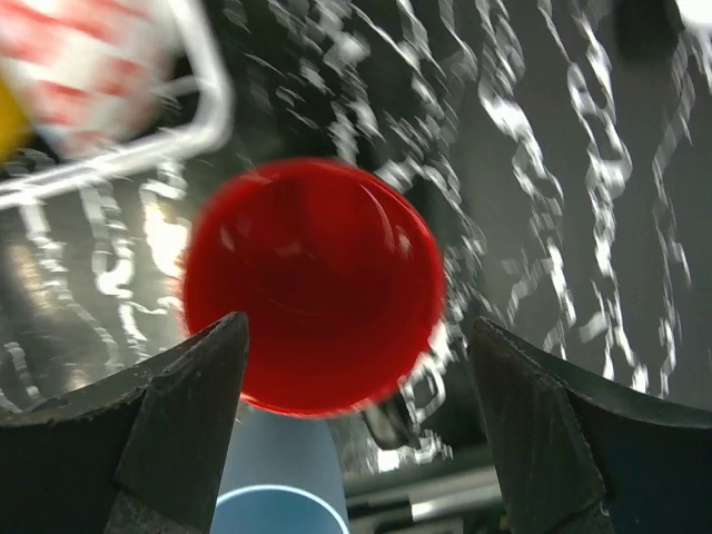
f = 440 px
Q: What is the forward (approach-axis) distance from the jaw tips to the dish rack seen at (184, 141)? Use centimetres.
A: 14.0
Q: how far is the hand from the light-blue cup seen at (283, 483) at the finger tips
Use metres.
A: 0.100
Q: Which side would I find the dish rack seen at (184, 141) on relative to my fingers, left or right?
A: left
